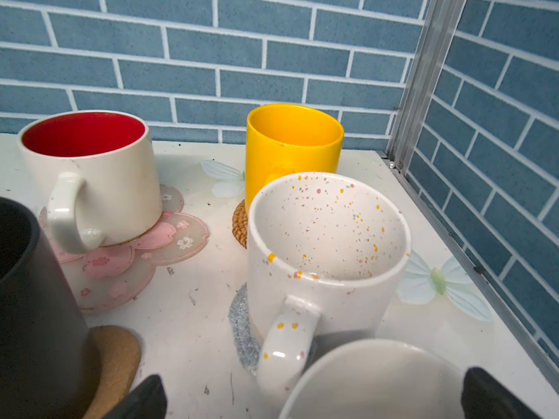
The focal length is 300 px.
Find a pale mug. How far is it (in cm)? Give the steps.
Location: (117, 190)
Edges: (77, 111), (112, 244)
Span in the image = sqrt((112 - 77)^2 + (244 - 111)^2) = 138 px
Real span ≈ 11.2 cm
Depth = focal length * real span / span in the image = 300 * 11.2 / 138 = 24.3 cm
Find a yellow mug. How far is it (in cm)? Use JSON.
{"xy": [309, 136], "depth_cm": 29.0}
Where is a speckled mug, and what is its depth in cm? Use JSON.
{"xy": [330, 245], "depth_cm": 22.9}
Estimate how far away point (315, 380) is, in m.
0.109
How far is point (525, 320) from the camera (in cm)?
32.1
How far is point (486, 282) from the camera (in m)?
0.366
